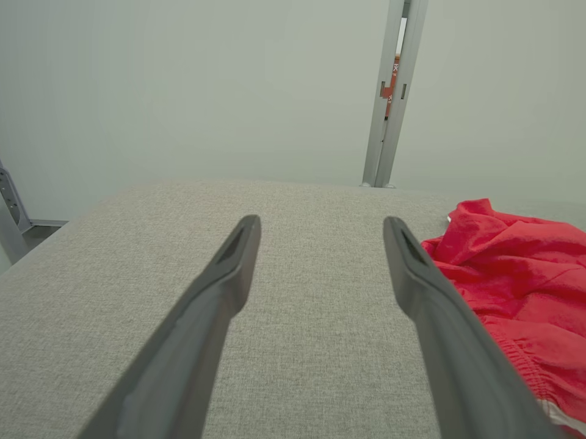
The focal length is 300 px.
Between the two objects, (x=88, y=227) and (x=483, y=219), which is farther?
(x=88, y=227)

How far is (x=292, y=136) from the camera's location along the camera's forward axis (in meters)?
0.751

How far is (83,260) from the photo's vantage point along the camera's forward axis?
12.52 inches

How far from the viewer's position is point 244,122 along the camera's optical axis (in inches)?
29.11

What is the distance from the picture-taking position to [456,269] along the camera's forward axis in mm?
257

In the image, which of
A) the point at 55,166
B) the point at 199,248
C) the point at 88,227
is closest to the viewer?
the point at 199,248

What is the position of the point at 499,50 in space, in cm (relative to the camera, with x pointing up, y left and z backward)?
(38.6, -47.0, -61.8)

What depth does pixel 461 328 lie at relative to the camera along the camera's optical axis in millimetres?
63

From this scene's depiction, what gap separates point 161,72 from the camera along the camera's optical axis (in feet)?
2.261

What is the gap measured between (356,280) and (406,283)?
0.208 meters

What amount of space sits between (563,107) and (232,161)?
0.852 meters

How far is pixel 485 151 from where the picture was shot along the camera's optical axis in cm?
74.1

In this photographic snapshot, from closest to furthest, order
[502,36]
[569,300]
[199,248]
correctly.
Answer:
[569,300] → [199,248] → [502,36]

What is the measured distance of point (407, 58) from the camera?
0.642 meters

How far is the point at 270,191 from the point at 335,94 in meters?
0.382

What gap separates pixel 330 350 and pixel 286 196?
251 mm

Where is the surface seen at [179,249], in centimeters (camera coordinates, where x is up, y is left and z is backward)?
(-3.1, 11.9, -32.5)

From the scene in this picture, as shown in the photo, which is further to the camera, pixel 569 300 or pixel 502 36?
pixel 502 36

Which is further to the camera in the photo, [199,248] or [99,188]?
[99,188]

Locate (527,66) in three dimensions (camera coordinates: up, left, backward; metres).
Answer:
(0.360, -0.549, -0.630)

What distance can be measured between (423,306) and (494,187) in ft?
2.954

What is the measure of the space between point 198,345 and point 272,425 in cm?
15.8

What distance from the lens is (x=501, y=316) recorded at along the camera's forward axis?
9.52 inches
